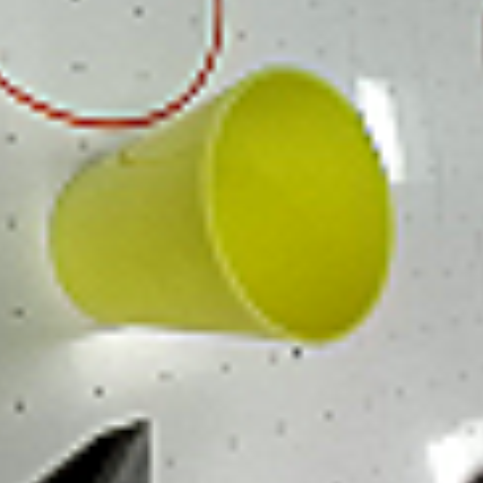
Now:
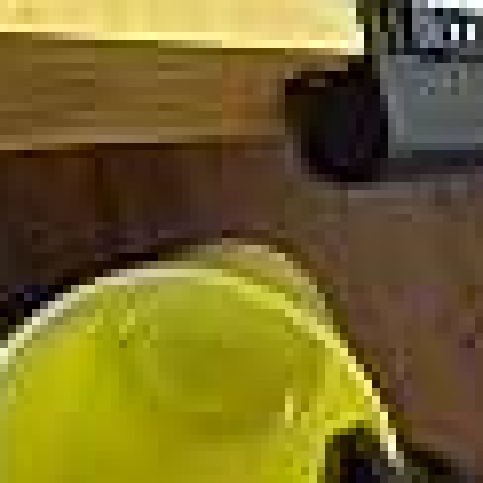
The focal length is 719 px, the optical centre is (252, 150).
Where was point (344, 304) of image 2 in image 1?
hidden
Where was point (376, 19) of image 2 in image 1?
out of view
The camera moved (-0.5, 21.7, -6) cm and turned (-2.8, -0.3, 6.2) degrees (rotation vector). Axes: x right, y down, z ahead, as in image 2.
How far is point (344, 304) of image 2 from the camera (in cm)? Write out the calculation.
Same point in image 1: hidden, so can't triangulate
Depth ≈ 142.0 cm
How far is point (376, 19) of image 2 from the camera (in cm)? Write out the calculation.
Same point in image 1: out of view, so can't triangulate
Depth ≈ 29.3 cm
